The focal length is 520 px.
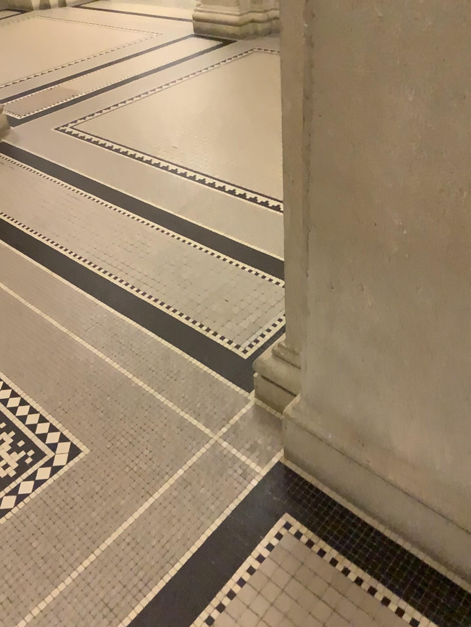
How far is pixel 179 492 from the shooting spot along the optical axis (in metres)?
1.57

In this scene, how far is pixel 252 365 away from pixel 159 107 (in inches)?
117

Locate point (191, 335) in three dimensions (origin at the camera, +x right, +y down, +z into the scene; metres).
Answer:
(-0.17, 0.12, 2.09)

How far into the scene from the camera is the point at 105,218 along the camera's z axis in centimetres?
287

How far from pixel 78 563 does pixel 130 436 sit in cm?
42

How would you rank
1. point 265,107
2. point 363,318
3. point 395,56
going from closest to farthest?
point 395,56
point 363,318
point 265,107

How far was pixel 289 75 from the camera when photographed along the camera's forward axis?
113 centimetres

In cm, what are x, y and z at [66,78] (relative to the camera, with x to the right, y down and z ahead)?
(-160, -217, 495)

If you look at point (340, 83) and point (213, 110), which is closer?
point (340, 83)

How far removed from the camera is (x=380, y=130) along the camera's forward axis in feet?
2.79

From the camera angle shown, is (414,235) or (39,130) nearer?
(414,235)

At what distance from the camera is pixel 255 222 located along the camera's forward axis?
2695 mm

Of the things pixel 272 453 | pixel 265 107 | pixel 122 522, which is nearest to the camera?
pixel 122 522

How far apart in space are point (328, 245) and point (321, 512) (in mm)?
817

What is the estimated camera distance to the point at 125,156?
348 cm

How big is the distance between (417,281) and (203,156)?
2.63 meters

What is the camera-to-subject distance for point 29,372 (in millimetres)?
2004

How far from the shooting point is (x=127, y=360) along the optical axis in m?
2.02

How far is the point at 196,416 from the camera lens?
1.78m

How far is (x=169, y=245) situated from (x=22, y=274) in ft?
2.38

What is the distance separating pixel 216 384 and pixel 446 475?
0.90m

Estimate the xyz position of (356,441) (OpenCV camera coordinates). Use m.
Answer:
(0.32, 0.35, 1.37)

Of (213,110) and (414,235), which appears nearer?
(414,235)
